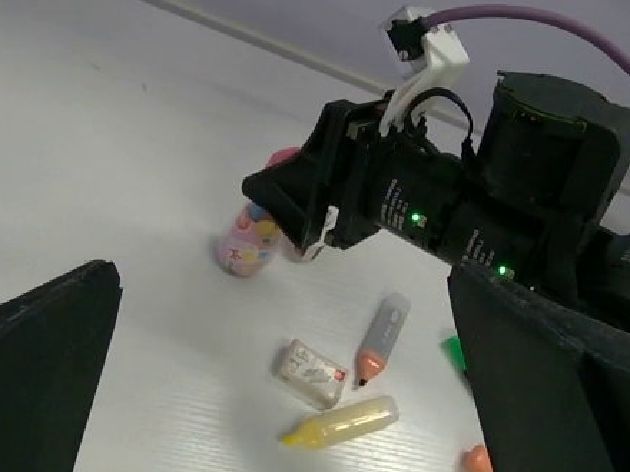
The along-axis distance from the fingertips to the orange-capped highlighter seen at x=474, y=458 works out to 4.6 cm.
Measured sideways from the fingers, the position of the orange-capped highlighter seen at x=474, y=458 is 14.5 cm right.
